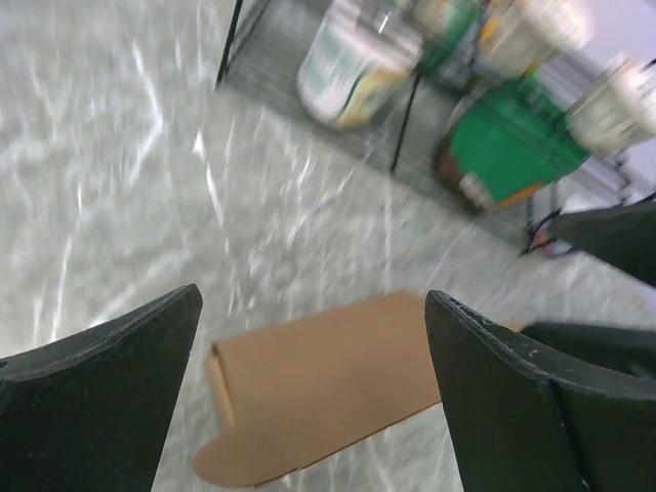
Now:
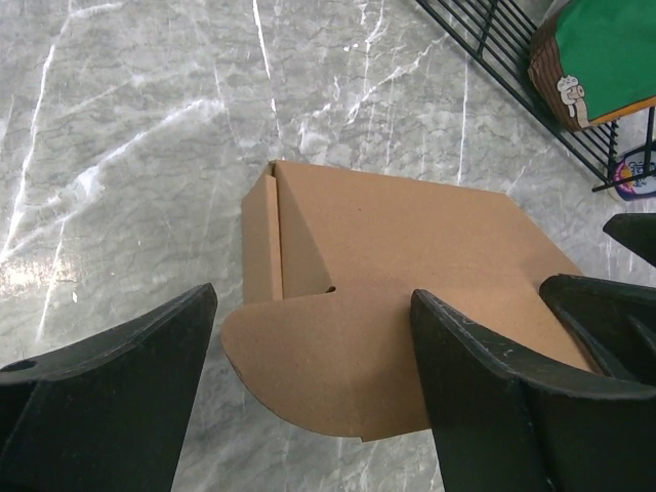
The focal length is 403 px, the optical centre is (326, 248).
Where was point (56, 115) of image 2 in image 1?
[74, 288]
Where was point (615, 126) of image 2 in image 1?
[530, 200]
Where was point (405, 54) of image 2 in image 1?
[331, 183]
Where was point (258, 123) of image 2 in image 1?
[216, 263]
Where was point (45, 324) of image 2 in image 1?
hidden
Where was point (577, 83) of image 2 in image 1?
[477, 176]
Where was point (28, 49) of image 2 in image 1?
[55, 248]
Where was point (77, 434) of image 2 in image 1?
on the gripper
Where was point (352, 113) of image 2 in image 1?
[289, 239]
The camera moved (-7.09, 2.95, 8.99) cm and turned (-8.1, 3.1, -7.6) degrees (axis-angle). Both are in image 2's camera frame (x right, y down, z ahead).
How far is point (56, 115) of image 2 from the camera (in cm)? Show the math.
Match in image 1: (74, 288)
Lens distortion: small
With the camera's turn undone = (74, 288) rotated by (8.1, -3.1, 7.6) degrees = (43, 195)
Disparity in y = 195 - 115 = 80 px
Pixels from centre = 195 - 248 = -53 px
Depth = (focal length * move down - pixels from centre * move ahead) / disparity = (403 * 2.95 - (-53) * 8.99) / 80 = (1188.85 - (-476.47)) / 80 = 1665.32 / 80 = 20.8 cm
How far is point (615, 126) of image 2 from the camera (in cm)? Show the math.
Match in image 1: (530, 200)
Lens distortion: small
With the camera's turn undone = (530, 200) rotated by (8.1, -3.1, 7.6) degrees = (516, 169)
Disparity in x = 516 - 615 = -99 px
Pixels from centre = 516 - 326 = 190 px
Depth = (focal length * move right - pixels from centre * move ahead) / disparity = (403 * (-7.09) - 190 * 8.99) / (-99) = (-2857.27 - 1708.1) / (-99) = -4565.37 / (-99) = 46.1 cm
